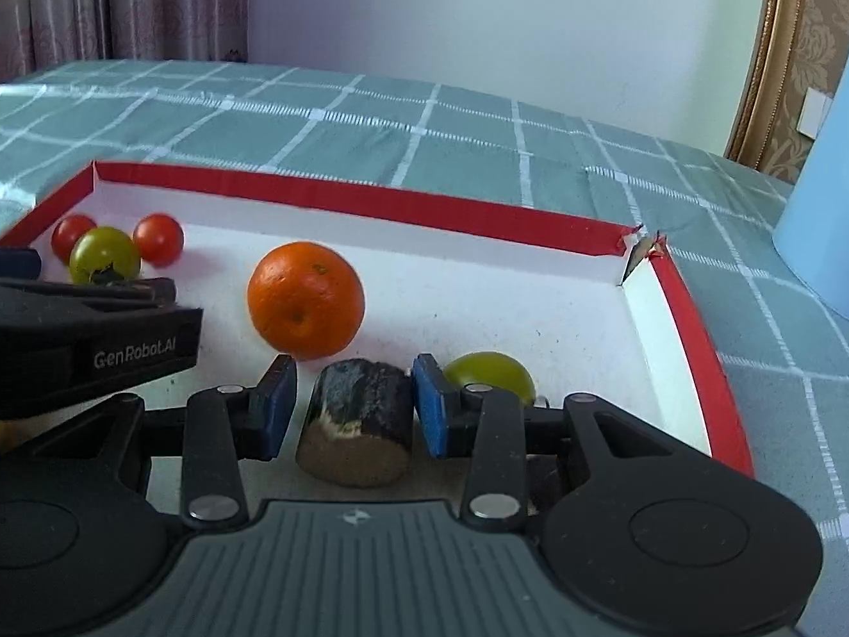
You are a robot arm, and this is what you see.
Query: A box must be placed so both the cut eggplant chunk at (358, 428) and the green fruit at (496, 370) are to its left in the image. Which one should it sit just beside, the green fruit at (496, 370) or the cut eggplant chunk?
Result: The green fruit
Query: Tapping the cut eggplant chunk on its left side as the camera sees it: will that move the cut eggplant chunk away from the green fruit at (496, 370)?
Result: No
